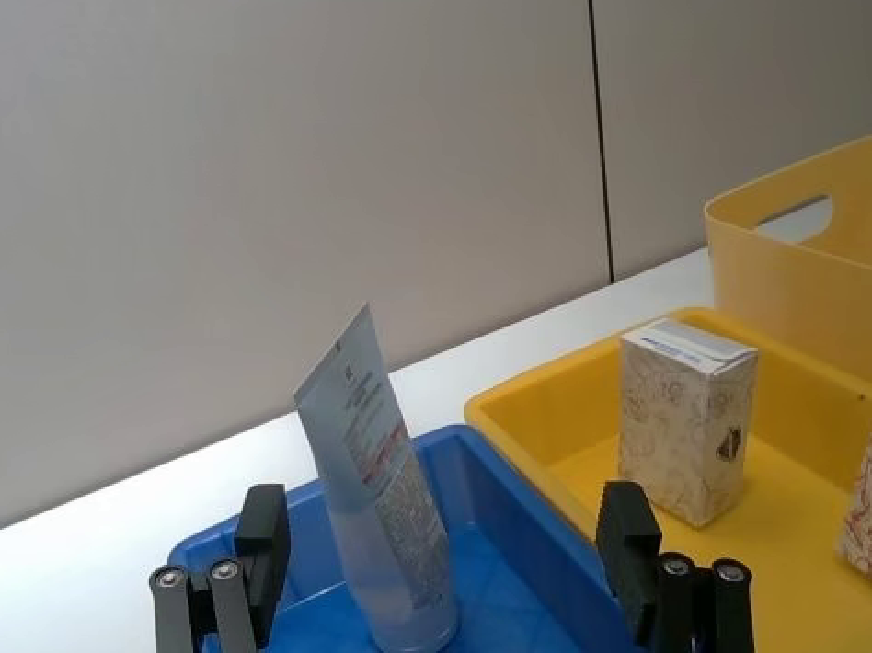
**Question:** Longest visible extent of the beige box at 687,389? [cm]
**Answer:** approx. 9.9 cm

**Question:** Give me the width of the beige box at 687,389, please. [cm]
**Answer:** approx. 6.4 cm

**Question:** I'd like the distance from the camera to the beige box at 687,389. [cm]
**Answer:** approx. 34.8 cm

